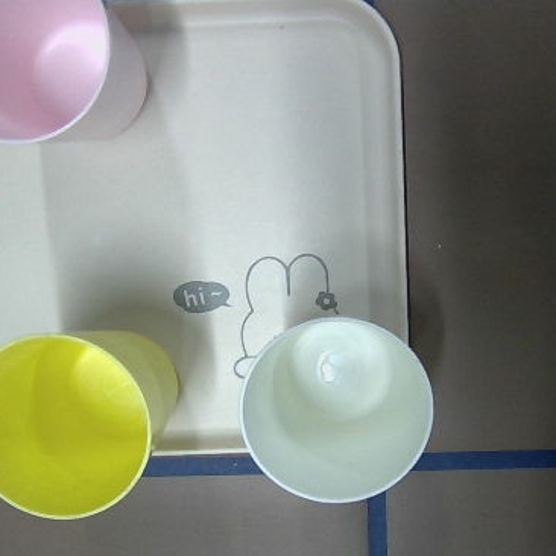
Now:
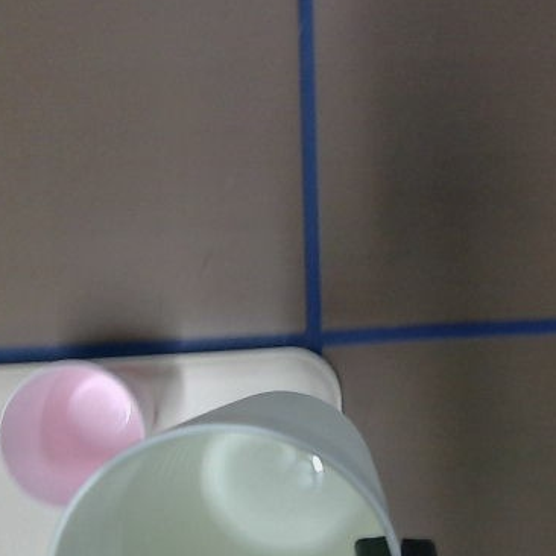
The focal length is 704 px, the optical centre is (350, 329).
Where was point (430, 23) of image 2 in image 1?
out of view
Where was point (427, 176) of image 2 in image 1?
out of view
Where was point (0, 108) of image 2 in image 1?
out of view
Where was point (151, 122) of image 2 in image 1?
out of view
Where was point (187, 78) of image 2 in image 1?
out of view
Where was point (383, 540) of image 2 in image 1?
on the gripper
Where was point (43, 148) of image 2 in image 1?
out of view
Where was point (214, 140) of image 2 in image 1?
out of view
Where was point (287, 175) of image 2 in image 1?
out of view
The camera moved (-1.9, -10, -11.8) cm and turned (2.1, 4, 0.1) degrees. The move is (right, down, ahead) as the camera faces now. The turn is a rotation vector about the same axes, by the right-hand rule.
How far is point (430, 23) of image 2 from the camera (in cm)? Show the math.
Same point in image 1: out of view, so can't triangulate
Depth by eye ≈ 44.2 cm
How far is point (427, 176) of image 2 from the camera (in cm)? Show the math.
Same point in image 1: out of view, so can't triangulate
Depth by eye ≈ 45.3 cm
